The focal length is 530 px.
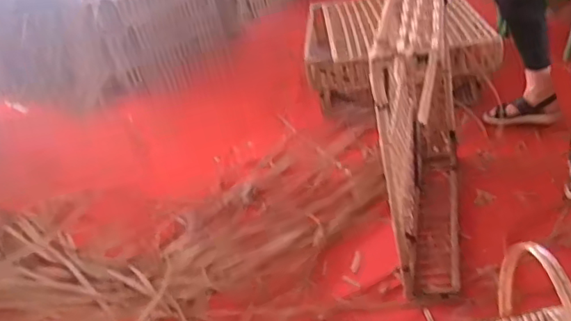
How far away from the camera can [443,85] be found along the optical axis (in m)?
1.647

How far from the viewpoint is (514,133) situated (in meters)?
1.779

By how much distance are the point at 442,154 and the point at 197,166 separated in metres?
0.910

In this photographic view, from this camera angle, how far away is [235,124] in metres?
2.323

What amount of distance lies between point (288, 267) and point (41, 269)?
697 mm

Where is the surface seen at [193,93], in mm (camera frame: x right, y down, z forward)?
(-435, -332, 2732)

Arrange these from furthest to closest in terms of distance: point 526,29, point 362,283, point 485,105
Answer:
point 485,105
point 526,29
point 362,283

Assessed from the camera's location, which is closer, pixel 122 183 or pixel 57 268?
pixel 57 268

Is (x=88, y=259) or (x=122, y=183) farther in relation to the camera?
(x=122, y=183)

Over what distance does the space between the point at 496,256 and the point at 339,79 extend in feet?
3.346

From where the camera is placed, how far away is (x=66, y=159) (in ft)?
7.372

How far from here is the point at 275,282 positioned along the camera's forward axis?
142.7 cm

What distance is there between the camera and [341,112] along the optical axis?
2.140 metres

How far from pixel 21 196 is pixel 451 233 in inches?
57.71

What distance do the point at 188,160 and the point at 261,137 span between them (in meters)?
0.289

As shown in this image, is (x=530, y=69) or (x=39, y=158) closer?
(x=530, y=69)

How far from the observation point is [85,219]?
1775mm

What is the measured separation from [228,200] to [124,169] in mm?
520

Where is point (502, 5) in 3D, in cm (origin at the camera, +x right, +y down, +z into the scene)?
(67.0, -48.1, 153.6)

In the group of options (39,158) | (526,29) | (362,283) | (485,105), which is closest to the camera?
(362,283)

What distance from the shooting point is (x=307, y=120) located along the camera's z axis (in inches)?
86.49

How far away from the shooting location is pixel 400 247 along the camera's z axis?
119.6cm

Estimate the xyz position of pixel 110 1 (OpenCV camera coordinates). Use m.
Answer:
(-0.781, -0.731, 2.601)
